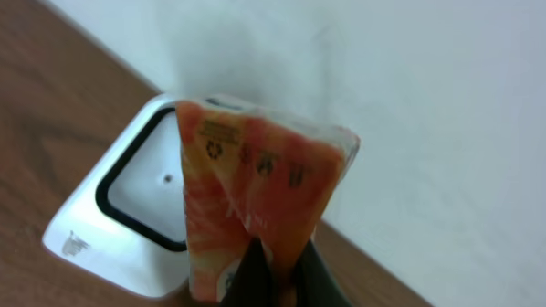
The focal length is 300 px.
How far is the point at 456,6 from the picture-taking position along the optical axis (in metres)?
0.154

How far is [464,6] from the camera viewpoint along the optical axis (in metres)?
0.153

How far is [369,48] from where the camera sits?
18.5 centimetres

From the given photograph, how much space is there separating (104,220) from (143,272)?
3.8cm

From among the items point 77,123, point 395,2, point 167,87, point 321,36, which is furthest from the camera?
point 167,87

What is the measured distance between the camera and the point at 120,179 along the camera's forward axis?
174 mm

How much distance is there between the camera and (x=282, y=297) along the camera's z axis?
79 millimetres

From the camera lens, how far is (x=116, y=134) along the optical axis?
0.258m

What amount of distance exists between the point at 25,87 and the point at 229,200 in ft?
0.785

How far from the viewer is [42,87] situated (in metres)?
0.237

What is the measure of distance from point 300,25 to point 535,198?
8.69 inches

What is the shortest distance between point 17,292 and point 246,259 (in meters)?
0.199

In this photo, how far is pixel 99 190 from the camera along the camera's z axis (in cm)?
16.7

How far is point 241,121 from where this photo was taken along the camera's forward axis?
0.077 metres

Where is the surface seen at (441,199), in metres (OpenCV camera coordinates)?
(0.149, 0.041, 0.259)

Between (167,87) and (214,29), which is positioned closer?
(214,29)

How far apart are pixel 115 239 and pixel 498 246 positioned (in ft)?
1.072

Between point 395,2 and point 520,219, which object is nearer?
point 395,2

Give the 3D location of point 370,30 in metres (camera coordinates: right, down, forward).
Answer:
(0.058, -0.074, 0.176)

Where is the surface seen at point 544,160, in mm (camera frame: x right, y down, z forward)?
(185, 5, 198)

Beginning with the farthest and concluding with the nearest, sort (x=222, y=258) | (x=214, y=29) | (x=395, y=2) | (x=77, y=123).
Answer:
(x=77, y=123), (x=214, y=29), (x=395, y=2), (x=222, y=258)

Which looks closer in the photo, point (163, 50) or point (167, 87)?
point (163, 50)

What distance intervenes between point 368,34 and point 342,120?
0.071 metres
